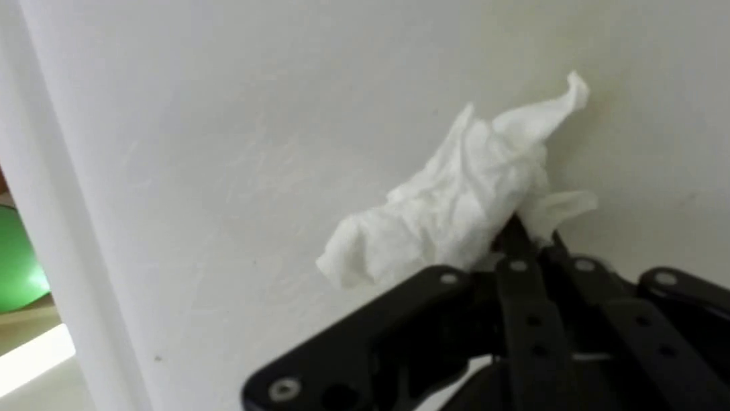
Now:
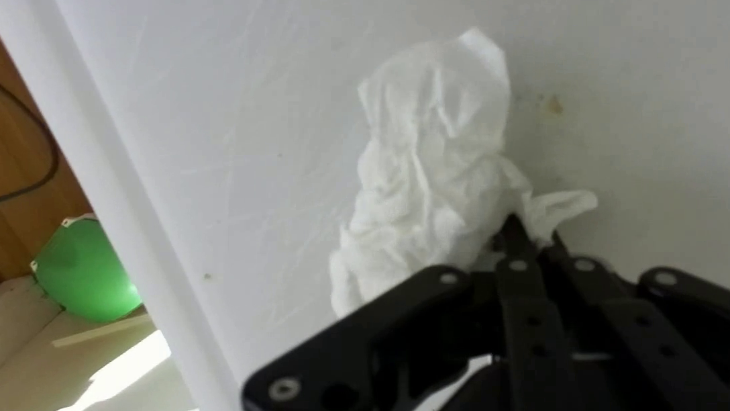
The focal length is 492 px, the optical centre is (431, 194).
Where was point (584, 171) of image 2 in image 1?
hidden
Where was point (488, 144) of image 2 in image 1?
moved
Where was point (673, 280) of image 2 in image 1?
on the gripper
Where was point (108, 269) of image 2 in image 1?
[8, 259]
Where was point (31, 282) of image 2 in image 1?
out of view
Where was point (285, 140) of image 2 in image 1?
[278, 248]
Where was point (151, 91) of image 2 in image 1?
[155, 195]
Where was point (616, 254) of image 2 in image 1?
hidden
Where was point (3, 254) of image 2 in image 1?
out of view
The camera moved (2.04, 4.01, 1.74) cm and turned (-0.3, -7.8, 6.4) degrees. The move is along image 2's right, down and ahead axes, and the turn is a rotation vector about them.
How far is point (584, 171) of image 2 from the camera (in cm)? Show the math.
Same point in image 1: hidden, so can't triangulate
Estimated depth ≈ 16.7 cm
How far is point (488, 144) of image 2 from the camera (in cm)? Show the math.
Same point in image 1: it moved, so can't triangulate
Estimated depth ≈ 14.9 cm
